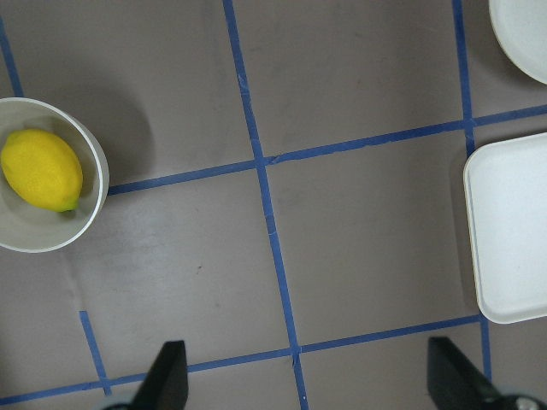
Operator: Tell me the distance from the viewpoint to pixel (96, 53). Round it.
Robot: 0.43 metres
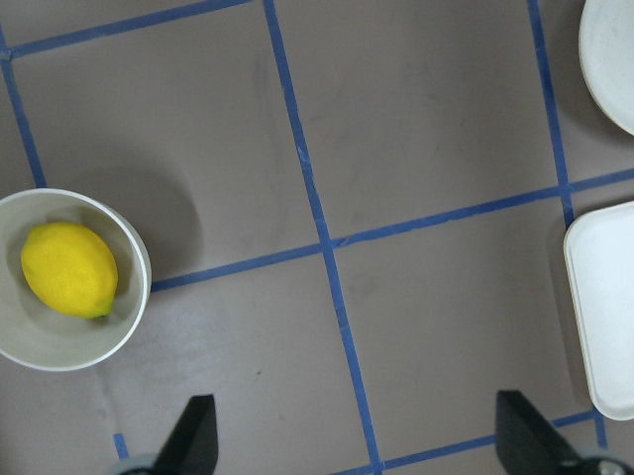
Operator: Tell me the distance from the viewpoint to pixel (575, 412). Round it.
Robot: 0.48 metres
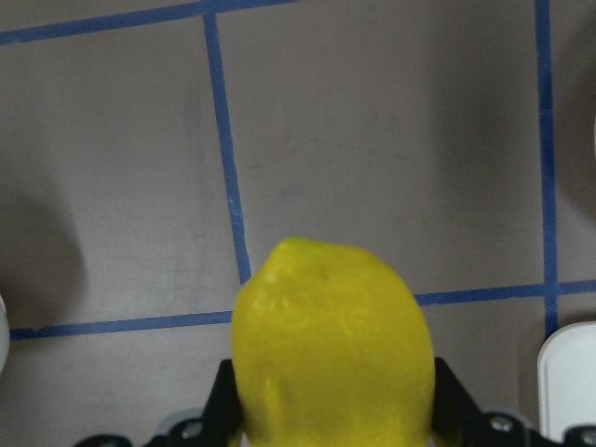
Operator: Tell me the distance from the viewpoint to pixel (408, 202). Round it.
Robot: 0.33 metres
